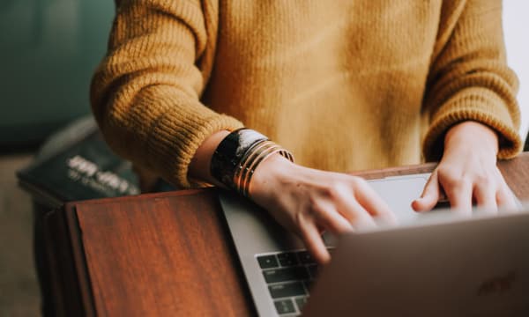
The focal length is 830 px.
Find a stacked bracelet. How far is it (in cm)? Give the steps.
Pixel: (242, 158)
Edges: (214, 177), (269, 140)
Size in pixels = √((269 - 214)² + (177 - 140)²) = 66 px
Physical size ≈ 6.3 cm
Depth = focal length · physical size / size in pixels = 830 · 6.3 / 66 = 79.2 cm
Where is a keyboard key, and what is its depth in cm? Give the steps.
Pixel: (286, 274)
Edges: (264, 276), (308, 273)
Size in pixels = √((308 - 264)² + (276 - 273)²) = 44 px
Physical size ≈ 3.8 cm
Depth = focal length · physical size / size in pixels = 830 · 3.8 / 44 = 71.7 cm
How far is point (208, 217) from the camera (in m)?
0.755
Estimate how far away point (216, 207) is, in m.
0.768
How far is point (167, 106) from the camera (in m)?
0.834
